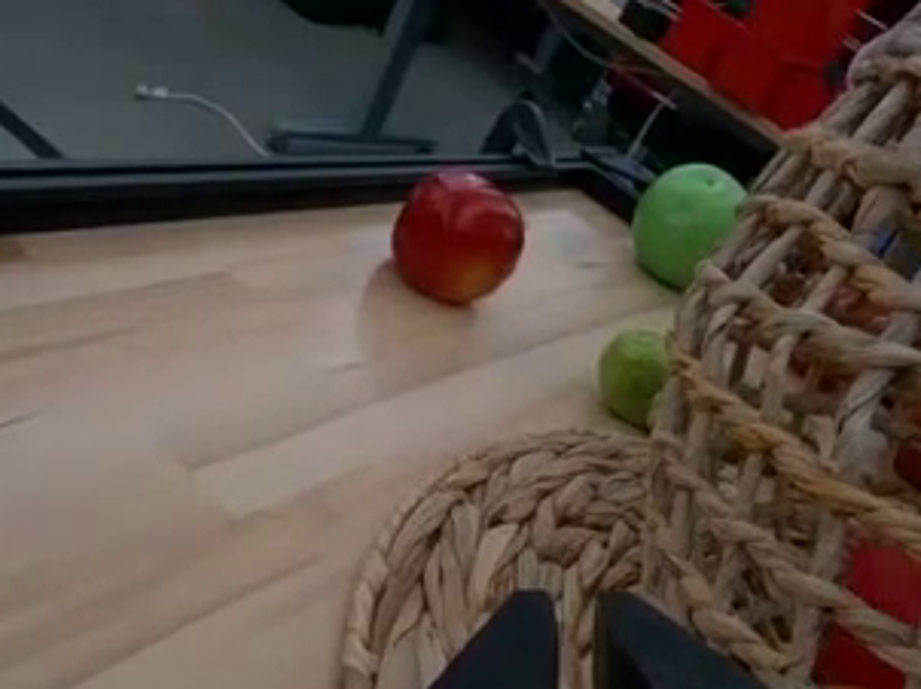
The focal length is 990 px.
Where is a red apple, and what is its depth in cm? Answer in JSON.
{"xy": [458, 230], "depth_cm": 47.9}
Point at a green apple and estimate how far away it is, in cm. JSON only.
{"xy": [687, 208], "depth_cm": 66.3}
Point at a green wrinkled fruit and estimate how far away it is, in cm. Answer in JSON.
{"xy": [632, 370], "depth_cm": 47.7}
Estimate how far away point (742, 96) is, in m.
2.218
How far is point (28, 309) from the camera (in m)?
0.341
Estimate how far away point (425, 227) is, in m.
0.480
